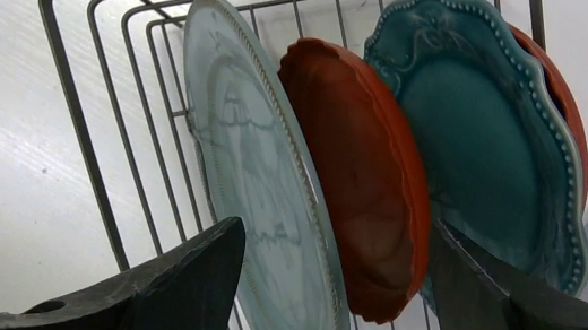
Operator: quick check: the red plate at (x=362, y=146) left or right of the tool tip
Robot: That's right.
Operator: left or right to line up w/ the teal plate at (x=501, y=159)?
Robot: I'm going with right.
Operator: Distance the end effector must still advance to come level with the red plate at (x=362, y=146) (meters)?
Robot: Roughly 0.100 meters.
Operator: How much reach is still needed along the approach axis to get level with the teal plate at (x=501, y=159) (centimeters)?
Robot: 7.1 centimeters ahead.
